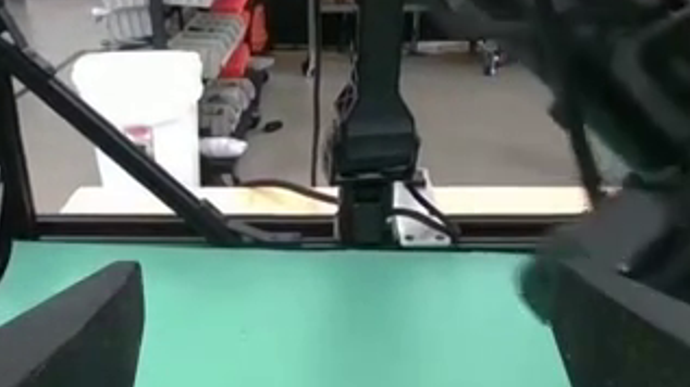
How much distance separates the camera from the point at (203, 251)? Use centimetres. Roughly is fine. Tell me briefly. 71 centimeters from the camera.
How much distance separates the camera from the point at (125, 168)? Use centimetres. Roughly is fine. Tell me briefly. 66 centimeters from the camera.
How much distance separates the camera from the point at (168, 133)? Use centimetres. Roughly is fine. Tell me briefly. 224 centimeters from the camera.
How much distance separates the camera from the point at (20, 266)? Use centimetres. Roughly is fine. Tell me briefly. 67 centimeters from the camera.
How much distance separates the camera from the point at (301, 18)? Use centimetres. Roughly is fine. Tell me briefly. 388 centimeters from the camera.
How much distance separates the camera from the point at (64, 381)? Use centimetres. Roughly is fine. Tell me briefly. 8 centimeters from the camera.
